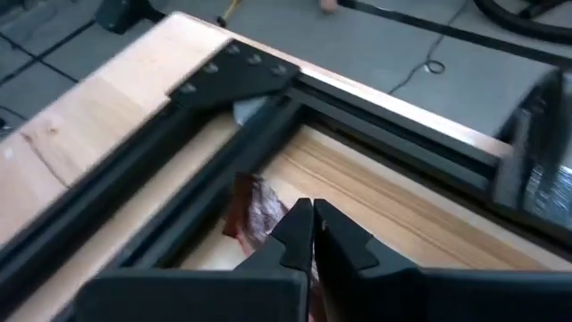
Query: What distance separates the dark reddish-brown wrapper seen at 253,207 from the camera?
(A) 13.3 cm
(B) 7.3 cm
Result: A
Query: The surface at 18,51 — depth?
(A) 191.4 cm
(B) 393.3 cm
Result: A
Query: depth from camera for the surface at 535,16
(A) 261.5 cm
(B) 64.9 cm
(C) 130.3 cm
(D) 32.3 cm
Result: C
